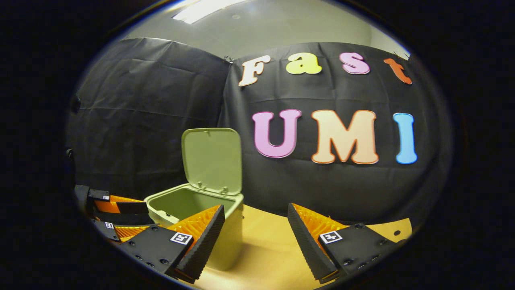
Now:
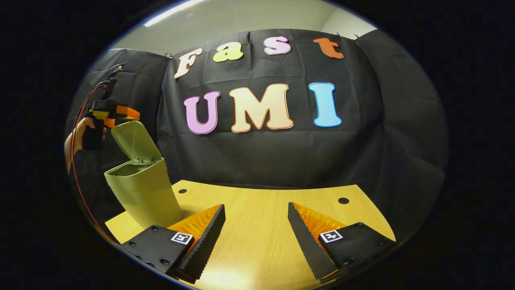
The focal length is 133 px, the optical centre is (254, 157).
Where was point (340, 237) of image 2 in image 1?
on the gripper
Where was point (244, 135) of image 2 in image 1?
[324, 166]
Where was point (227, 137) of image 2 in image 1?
[303, 165]
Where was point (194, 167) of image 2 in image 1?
[258, 193]
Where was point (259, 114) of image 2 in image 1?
[345, 145]
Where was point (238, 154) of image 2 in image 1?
[315, 187]
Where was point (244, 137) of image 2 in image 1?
[323, 169]
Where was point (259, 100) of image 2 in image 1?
[346, 127]
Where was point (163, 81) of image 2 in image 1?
[224, 87]
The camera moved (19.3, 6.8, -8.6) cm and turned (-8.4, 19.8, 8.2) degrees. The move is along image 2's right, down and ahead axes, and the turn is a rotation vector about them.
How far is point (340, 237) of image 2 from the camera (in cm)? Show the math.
Match in image 1: it moves with the camera, so can't triangulate
Estimated depth ≈ 5.9 cm
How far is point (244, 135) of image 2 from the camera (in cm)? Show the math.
Match in image 1: (324, 166)
Lens distortion: too large to triangulate
Estimated depth ≈ 75.9 cm
